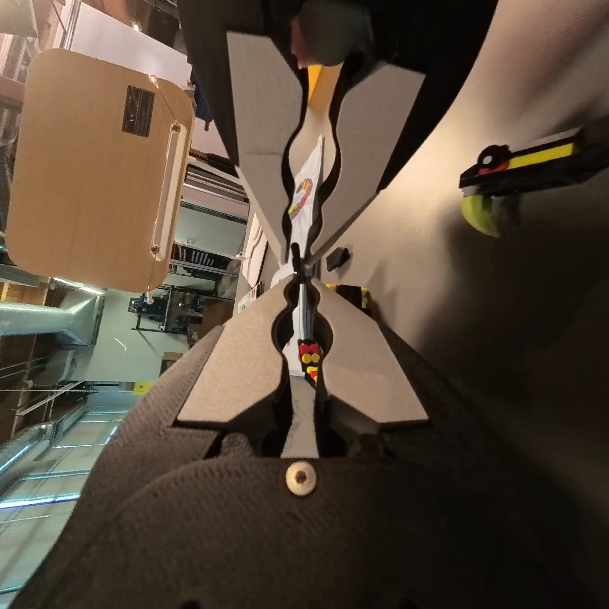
Question: Tell me which of the grey table at pixel x=461, y=296 and the stand at pixel x=95, y=171 is more distant from the lens.
Answer: the stand

Question: Of the two, point x=503, y=338 and point x=39, y=140, which one is farther back?
Answer: point x=39, y=140

Question: please estimate depth for point x=558, y=476
Give it in centimeters.
Answer: 8.0 cm

Question: Depth to point x=451, y=431, please. Give it in centimeters.
Answer: 6.2 cm

Question: Can you estimate how far the grey table at pixel x=461, y=296 is from the stand at pixel x=95, y=171 (centimeters)?
Answer: 53.2 cm

